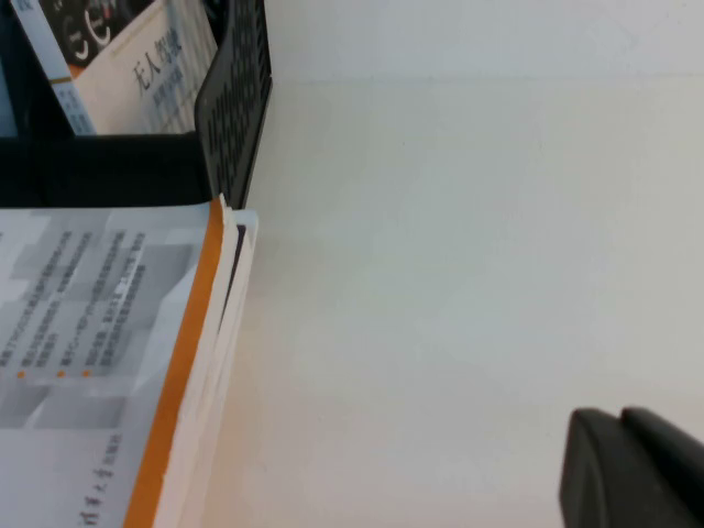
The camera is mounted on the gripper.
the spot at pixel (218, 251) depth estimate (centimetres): 28
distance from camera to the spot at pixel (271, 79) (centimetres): 59
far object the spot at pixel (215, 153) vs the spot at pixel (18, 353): spot at pixel (215, 153)
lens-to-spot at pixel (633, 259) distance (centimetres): 40
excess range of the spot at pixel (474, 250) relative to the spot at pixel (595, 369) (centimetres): 7
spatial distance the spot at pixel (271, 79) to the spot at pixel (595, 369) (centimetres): 39
